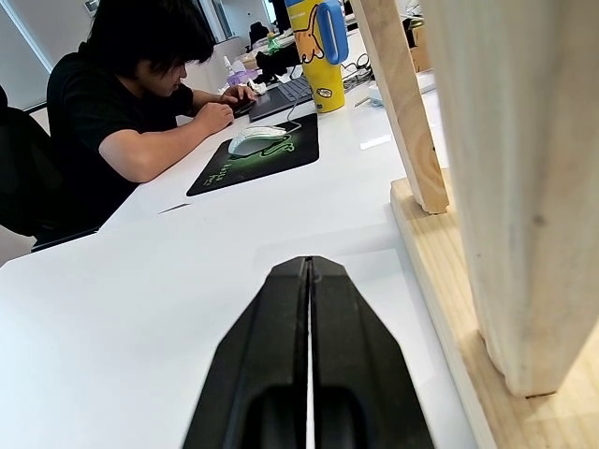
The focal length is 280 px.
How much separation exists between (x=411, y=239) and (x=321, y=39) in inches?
20.28

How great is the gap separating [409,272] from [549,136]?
176 millimetres

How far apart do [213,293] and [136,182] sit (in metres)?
0.559

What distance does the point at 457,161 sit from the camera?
0.063 meters

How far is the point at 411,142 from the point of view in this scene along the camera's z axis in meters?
0.194

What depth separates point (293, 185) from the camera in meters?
0.397

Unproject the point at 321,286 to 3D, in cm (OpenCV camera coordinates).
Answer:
(0.4, 1.1, 7.5)

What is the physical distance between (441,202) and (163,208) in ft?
1.427

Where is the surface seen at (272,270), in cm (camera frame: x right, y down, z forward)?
(-1.0, 0.8, 8.5)

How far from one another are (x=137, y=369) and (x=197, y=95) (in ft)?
3.449

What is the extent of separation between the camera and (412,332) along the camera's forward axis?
18.0 centimetres

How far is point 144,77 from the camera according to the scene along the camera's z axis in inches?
29.49

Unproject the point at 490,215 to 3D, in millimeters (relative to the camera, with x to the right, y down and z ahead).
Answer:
(40, -6, 61)

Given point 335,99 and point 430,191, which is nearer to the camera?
point 430,191

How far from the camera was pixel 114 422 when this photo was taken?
0.192 m

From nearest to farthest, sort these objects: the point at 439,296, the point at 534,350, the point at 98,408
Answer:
the point at 534,350 → the point at 439,296 → the point at 98,408

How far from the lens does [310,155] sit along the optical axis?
0.463 meters

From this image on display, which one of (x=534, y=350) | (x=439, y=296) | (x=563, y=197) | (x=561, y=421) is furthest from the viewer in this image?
(x=439, y=296)

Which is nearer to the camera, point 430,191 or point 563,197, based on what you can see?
point 563,197

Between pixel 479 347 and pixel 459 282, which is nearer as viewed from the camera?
pixel 479 347

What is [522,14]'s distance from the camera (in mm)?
41

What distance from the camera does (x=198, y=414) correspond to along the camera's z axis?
5.0 cm

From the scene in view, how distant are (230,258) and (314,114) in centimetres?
47.9
